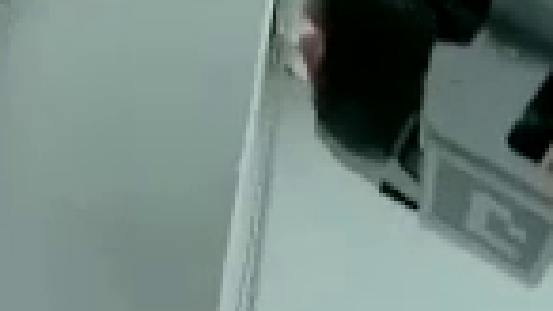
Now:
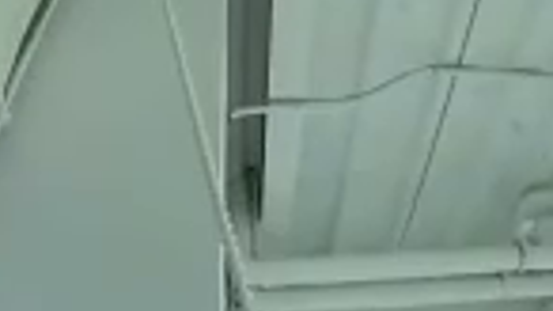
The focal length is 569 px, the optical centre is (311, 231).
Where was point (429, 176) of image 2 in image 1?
out of view
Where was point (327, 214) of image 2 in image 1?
out of view
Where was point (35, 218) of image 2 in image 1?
out of view
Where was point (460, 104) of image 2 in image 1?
out of view
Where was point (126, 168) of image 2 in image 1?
out of view
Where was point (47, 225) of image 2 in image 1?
out of view
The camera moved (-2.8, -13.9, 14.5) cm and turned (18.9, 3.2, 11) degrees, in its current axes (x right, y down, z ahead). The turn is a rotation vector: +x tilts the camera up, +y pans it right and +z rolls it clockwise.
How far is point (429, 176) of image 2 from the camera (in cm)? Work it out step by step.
In image 1: out of view, so can't triangulate
Depth by eye ≈ 200.4 cm
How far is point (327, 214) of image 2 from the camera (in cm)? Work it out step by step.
In image 1: out of view, so can't triangulate
Depth by eye ≈ 210.8 cm
